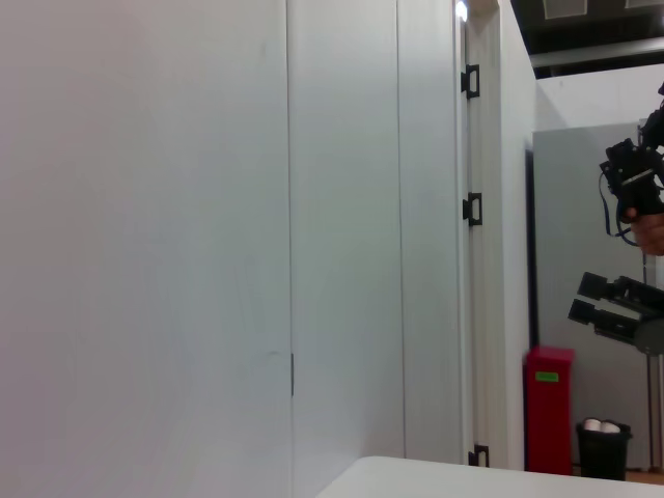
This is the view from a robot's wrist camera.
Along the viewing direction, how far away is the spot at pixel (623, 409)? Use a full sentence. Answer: The spot at pixel (623, 409) appears at a camera distance of 69.6 inches.
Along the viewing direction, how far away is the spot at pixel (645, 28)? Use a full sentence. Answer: The spot at pixel (645, 28) appears at a camera distance of 121.8 inches.
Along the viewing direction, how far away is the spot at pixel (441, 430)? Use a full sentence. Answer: The spot at pixel (441, 430) appears at a camera distance of 44.5 inches.
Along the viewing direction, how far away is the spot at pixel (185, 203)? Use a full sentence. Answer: The spot at pixel (185, 203) appears at a camera distance of 18.3 inches.
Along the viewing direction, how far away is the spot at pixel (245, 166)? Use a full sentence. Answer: The spot at pixel (245, 166) appears at a camera distance of 21.3 inches.
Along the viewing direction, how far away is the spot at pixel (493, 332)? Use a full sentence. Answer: The spot at pixel (493, 332) appears at a camera distance of 54.1 inches.
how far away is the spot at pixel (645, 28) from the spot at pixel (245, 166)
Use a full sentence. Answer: Going straight from the spot at pixel (245, 166) to the spot at pixel (645, 28) covers 125.6 inches.
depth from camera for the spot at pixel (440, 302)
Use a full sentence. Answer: In this image, the depth of the spot at pixel (440, 302) is roughly 44.8 inches.
